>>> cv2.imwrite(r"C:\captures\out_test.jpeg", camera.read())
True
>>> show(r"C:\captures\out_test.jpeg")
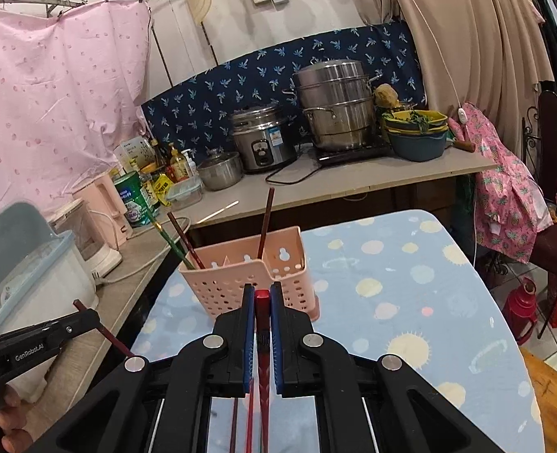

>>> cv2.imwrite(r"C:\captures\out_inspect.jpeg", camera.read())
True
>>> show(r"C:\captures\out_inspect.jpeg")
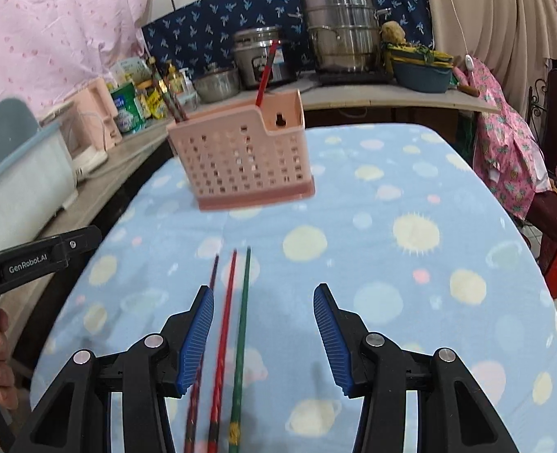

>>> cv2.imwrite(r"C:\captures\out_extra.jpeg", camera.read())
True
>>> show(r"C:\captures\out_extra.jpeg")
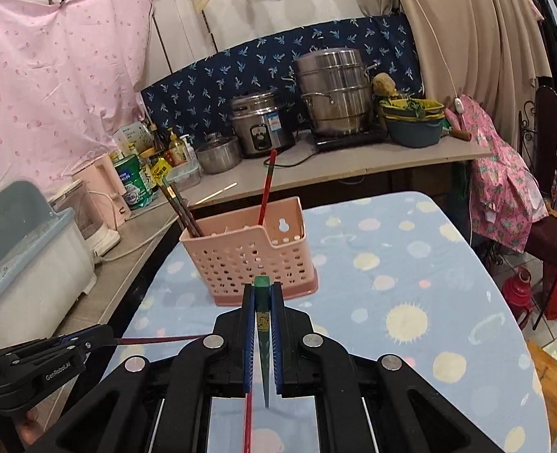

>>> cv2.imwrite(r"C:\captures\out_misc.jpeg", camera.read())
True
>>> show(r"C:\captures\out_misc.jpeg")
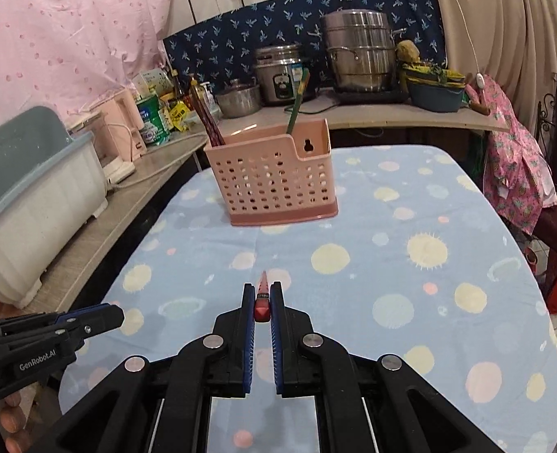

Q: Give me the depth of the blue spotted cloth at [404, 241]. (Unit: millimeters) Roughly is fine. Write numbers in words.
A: Three hundred twenty-nine millimetres.
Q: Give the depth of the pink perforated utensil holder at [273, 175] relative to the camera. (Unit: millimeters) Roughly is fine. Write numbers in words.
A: Three hundred sixty-nine millimetres.
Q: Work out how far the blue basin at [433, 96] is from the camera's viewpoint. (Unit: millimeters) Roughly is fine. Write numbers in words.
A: Six hundred fifty-two millimetres.
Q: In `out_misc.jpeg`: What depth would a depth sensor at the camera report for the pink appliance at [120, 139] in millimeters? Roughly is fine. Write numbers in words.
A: Six hundred sixty-eight millimetres.
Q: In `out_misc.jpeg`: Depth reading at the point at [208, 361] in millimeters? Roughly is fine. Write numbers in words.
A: Sixty-six millimetres.
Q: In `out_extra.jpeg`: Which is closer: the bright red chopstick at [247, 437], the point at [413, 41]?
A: The bright red chopstick at [247, 437].
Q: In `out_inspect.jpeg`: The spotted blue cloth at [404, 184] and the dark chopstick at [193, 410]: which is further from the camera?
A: The spotted blue cloth.
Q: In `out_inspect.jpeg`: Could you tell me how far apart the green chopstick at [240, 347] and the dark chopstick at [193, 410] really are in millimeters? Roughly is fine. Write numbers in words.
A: Seventy-six millimetres.
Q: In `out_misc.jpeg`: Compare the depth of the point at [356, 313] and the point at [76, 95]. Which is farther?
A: The point at [76, 95].
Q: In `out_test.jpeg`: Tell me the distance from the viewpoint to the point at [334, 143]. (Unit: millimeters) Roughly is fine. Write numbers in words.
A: Eight hundred sixty-seven millimetres.
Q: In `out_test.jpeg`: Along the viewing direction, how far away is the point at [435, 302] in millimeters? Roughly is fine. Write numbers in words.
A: Three hundred thirty-six millimetres.
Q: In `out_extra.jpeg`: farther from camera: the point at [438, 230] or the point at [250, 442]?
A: The point at [438, 230].
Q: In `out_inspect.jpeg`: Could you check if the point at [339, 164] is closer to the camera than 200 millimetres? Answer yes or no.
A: No.
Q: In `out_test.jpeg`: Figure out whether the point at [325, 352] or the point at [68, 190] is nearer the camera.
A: The point at [325, 352].
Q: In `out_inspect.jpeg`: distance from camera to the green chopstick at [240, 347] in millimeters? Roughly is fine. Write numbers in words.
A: Two hundred sixteen millimetres.
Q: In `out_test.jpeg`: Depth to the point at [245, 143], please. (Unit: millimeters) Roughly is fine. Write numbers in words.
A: Nine hundred sixty-six millimetres.
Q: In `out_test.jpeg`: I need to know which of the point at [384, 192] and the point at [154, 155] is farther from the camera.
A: The point at [154, 155].
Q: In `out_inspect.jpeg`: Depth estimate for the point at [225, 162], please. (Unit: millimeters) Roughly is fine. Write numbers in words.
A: Three hundred thirty-nine millimetres.
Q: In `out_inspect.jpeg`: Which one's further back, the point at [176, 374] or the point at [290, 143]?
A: The point at [290, 143].
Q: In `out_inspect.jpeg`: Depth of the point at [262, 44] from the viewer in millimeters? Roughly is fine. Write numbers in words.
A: Seven hundred seventy-eight millimetres.
